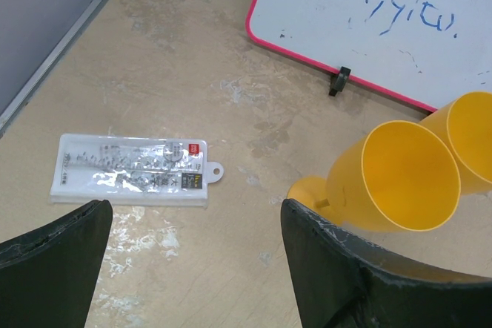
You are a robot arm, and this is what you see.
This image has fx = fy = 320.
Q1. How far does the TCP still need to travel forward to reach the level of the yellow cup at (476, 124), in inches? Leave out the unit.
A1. 5.3

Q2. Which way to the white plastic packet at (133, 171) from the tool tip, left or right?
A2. left

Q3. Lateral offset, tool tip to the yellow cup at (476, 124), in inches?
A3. 10.0 to the right

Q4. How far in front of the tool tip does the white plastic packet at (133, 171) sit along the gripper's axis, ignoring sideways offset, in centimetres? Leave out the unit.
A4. 15.3

